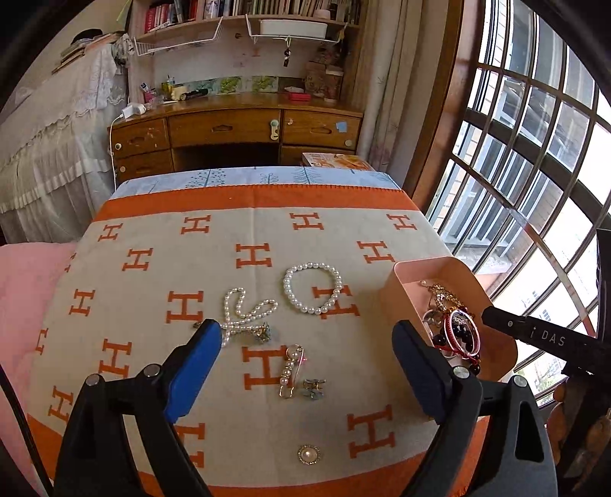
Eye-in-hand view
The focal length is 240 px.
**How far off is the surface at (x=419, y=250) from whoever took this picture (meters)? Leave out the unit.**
0.348

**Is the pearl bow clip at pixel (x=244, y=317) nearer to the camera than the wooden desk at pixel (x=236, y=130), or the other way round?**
pearl bow clip

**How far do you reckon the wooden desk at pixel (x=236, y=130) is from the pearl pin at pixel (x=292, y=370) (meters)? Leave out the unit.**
0.944

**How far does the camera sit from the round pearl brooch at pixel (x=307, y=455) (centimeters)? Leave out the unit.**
15.0

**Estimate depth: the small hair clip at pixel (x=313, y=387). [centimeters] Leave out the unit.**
19.2

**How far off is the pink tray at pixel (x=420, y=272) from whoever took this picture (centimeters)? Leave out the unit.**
28.3

